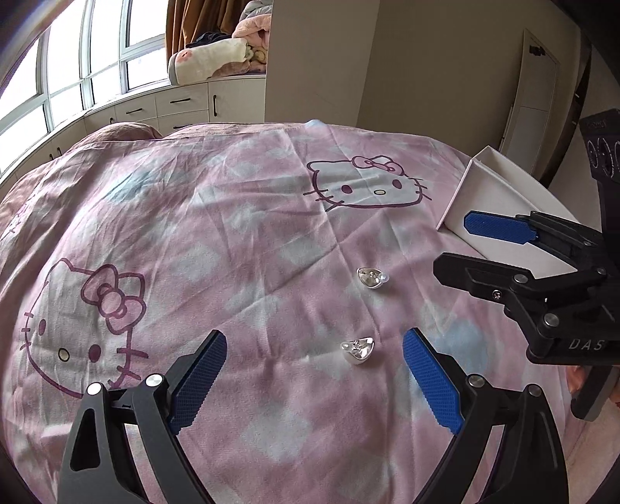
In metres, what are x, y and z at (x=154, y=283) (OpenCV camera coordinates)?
(-0.136, 0.014, 0.173)

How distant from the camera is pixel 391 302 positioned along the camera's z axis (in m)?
0.195

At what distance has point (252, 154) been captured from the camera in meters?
0.320

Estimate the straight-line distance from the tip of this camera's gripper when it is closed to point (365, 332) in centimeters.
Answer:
6.4

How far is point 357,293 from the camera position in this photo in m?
0.198

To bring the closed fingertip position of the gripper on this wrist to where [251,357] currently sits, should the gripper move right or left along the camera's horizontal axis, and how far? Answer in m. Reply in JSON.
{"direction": "left", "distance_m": 0.042}

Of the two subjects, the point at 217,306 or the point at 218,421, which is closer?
the point at 218,421

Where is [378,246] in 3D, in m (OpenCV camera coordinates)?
(0.066, -0.020, 0.229)

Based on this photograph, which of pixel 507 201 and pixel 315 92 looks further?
pixel 315 92

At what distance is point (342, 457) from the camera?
11.4 cm

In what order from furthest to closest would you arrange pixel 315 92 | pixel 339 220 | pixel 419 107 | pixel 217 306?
pixel 419 107 → pixel 315 92 → pixel 339 220 → pixel 217 306

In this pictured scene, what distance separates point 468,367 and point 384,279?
0.110 metres

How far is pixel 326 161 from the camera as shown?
0.314 meters

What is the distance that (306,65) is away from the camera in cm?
64.9

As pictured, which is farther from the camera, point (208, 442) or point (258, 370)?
point (258, 370)

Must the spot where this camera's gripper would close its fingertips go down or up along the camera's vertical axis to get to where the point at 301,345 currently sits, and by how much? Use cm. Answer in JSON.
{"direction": "down", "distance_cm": 2.1}

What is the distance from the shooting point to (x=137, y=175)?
249 mm

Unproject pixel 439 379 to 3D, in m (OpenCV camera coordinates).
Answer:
(0.047, 0.042, 0.072)

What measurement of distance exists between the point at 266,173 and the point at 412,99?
96.9cm

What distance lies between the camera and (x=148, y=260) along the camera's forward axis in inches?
7.27

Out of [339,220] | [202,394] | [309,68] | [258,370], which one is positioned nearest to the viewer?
[202,394]

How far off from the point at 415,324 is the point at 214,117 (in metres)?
1.388

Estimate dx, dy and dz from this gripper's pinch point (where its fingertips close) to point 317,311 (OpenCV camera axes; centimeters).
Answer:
(0.4, -0.1, 5.4)

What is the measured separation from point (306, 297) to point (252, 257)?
0.061 metres

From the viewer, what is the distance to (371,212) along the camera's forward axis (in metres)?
0.253

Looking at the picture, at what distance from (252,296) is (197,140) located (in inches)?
13.06

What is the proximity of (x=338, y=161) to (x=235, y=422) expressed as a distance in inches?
12.91
